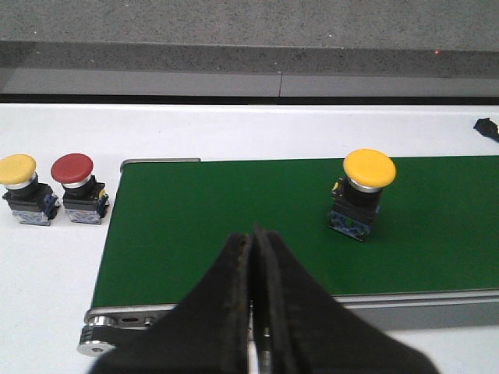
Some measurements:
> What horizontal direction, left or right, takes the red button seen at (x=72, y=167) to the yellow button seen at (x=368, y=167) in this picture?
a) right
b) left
a
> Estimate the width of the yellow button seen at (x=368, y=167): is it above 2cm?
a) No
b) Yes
b
